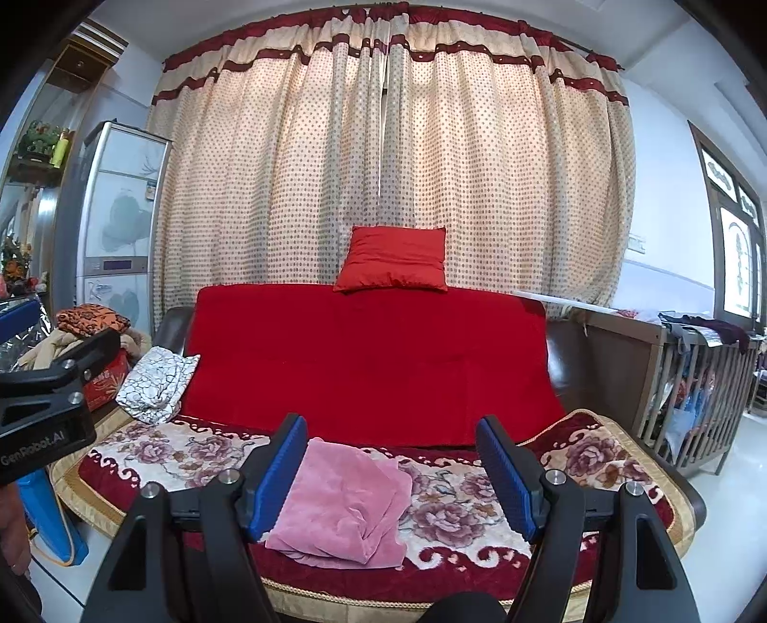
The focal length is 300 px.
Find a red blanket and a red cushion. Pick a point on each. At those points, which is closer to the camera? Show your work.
Red blanket: pixel (374, 360), depth ≈ 96.0 cm
Red cushion: pixel (393, 259), depth ≈ 111.6 cm
Compare the depths: 96.0 < 111.6
Closer to the camera: red blanket
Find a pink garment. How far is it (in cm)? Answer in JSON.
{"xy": [343, 503], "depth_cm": 44.6}
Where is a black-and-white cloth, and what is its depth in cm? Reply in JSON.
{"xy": [158, 379], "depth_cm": 82.3}
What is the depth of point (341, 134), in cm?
111.5
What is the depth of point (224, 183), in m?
1.139
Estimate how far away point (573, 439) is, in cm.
66.7
